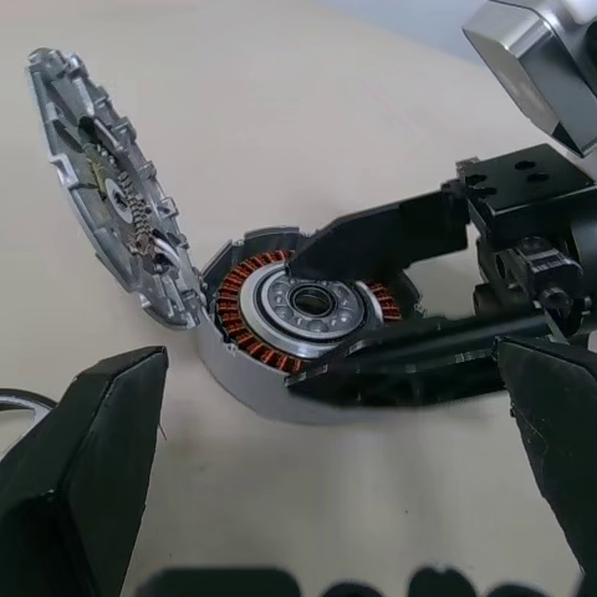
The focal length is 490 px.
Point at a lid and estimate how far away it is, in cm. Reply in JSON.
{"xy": [124, 212], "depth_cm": 13.7}
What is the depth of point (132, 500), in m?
0.08
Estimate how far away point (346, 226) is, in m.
0.18
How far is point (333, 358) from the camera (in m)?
0.15
